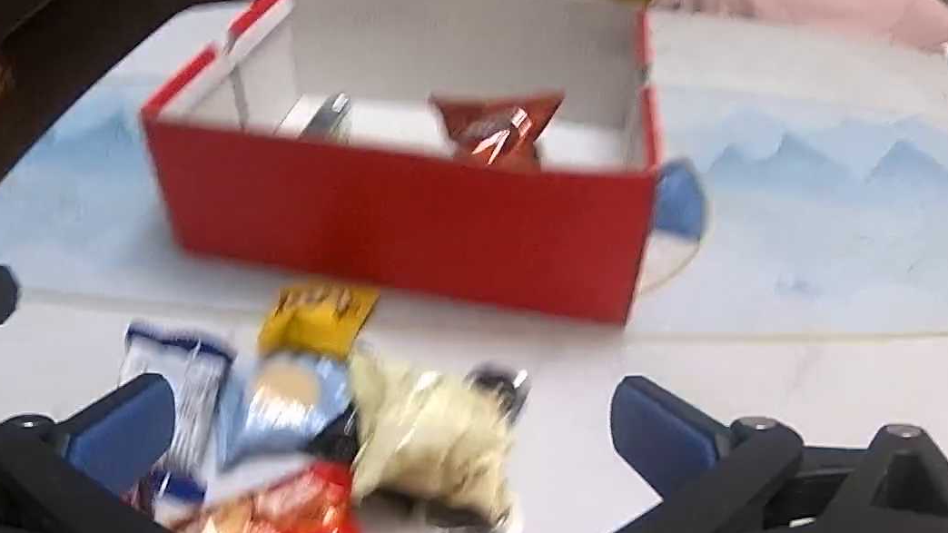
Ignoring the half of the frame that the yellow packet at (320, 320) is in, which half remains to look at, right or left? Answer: Right
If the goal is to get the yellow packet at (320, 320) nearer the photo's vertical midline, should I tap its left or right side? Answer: Left
